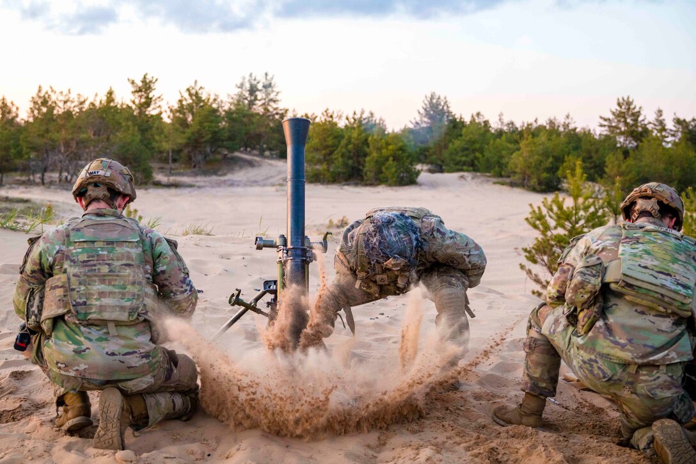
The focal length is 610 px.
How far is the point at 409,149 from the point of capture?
2109 cm

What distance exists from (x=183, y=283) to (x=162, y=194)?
14.1m

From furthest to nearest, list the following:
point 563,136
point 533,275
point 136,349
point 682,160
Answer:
point 563,136 → point 682,160 → point 533,275 → point 136,349

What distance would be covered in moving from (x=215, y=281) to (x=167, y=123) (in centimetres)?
1772

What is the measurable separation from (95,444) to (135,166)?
16545 millimetres

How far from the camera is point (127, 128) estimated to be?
71.1ft

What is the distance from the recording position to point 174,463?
3.00 metres

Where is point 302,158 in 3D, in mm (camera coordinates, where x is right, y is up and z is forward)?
(-317, 510, 4250)

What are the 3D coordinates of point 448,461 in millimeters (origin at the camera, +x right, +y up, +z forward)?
(510, -1163, 3104)

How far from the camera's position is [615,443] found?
3.35 m

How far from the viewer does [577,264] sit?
335 cm

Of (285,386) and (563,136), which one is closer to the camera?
(285,386)

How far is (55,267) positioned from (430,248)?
7.81 ft

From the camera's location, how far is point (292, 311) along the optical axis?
3943 mm

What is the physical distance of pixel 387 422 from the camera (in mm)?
3637

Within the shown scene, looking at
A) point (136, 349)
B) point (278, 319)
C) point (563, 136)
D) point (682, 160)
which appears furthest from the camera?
point (563, 136)

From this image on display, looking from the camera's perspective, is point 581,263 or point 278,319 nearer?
point 581,263

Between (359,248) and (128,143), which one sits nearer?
(359,248)

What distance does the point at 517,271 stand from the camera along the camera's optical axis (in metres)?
9.91

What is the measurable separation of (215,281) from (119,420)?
3666 mm

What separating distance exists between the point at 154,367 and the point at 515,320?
398 centimetres

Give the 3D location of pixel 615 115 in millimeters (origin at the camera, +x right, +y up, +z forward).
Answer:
(10771, 4695, 24719)

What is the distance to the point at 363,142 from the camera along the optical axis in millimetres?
20172
